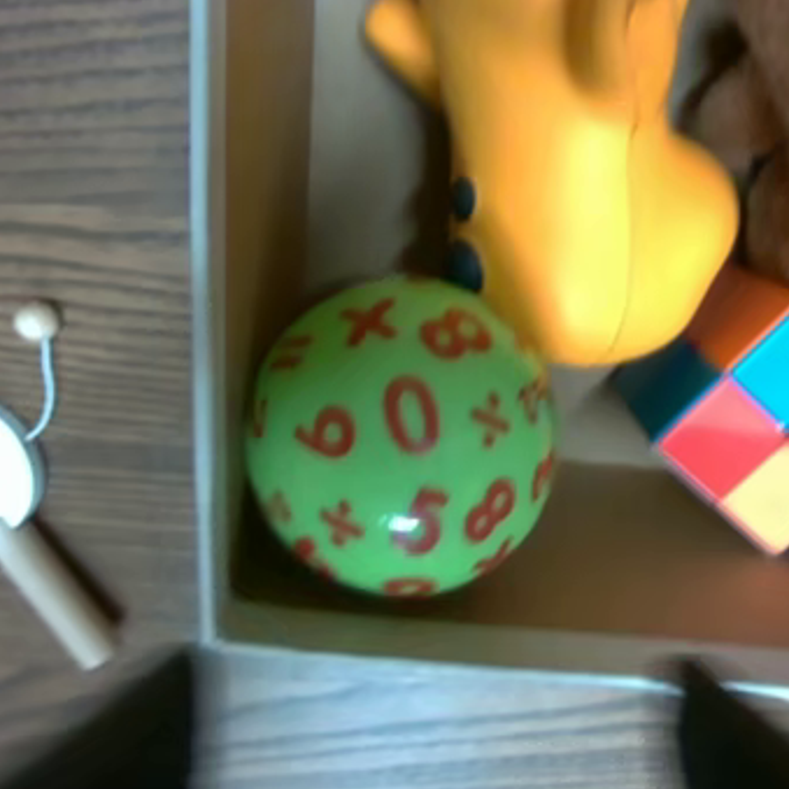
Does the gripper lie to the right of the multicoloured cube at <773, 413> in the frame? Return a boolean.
false
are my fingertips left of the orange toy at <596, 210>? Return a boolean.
true
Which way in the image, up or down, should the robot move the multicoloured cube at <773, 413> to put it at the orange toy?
up
